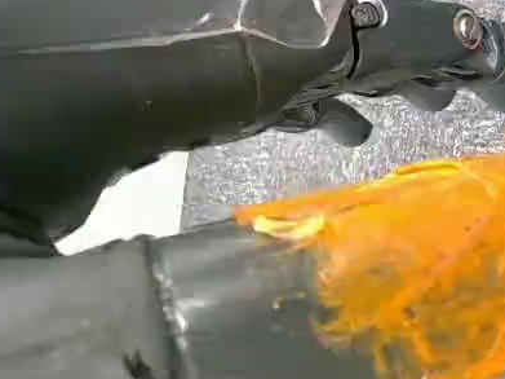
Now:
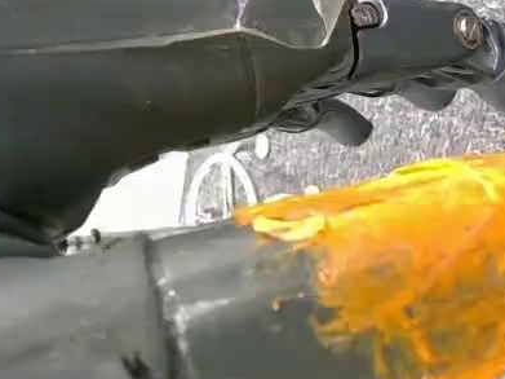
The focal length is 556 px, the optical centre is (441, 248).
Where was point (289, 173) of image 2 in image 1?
hidden
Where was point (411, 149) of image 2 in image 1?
hidden
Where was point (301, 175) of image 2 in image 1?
hidden
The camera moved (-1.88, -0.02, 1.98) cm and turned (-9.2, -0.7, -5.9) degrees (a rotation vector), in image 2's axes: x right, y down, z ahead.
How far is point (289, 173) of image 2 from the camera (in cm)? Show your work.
Match in image 1: hidden, so can't triangulate
Depth by eye ~ 95.4 cm
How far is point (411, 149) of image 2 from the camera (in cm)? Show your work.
Match in image 1: hidden, so can't triangulate
Depth by eye ~ 76.0 cm
